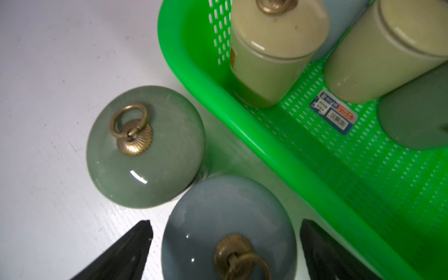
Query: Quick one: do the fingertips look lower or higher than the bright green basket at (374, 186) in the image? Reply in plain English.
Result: In the image, the fingertips appear lower than the bright green basket at (374, 186).
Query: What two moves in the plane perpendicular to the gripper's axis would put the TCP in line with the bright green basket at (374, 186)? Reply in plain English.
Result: The sideways and vertical offset from the gripper's axis to the bright green basket at (374, 186) is 17.1 centimetres to the right and 3.9 centimetres down.
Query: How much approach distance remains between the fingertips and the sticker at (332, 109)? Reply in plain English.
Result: It's 13.5 centimetres.
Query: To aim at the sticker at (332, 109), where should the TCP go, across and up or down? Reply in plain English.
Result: 13.7 centimetres to the right and 2.9 centimetres up should do it.
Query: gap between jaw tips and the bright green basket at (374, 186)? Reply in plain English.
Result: It measures 19.2 centimetres.
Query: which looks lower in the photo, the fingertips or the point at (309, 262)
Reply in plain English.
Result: In the photo, the point at (309, 262) appears lower than the fingertips.
